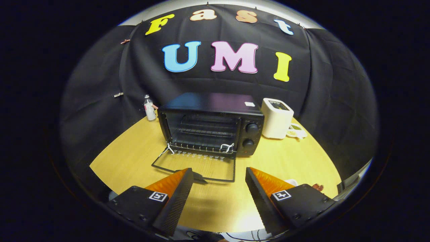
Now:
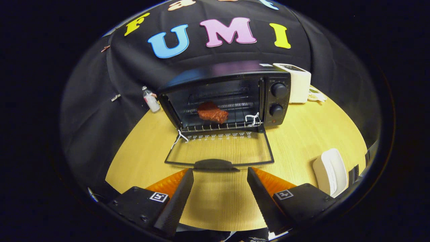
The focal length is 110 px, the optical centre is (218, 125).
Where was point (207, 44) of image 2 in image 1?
[212, 68]
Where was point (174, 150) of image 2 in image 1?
[161, 157]
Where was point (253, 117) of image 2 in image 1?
[228, 146]
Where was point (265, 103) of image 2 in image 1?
[239, 137]
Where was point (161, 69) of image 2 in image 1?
[166, 81]
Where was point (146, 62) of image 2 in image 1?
[155, 69]
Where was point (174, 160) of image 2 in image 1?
[160, 165]
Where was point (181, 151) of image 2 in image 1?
[166, 160]
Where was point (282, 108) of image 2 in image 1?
[253, 143]
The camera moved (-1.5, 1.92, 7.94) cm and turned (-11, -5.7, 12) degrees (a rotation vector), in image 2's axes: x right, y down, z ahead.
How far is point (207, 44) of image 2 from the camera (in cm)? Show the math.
Match in image 1: (212, 68)
Lens distortion: too large to triangulate
Depth ≈ 55.1 cm
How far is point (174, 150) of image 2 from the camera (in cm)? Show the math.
Match in image 1: (161, 157)
Lens distortion: too large to triangulate
Depth ≈ 31.3 cm
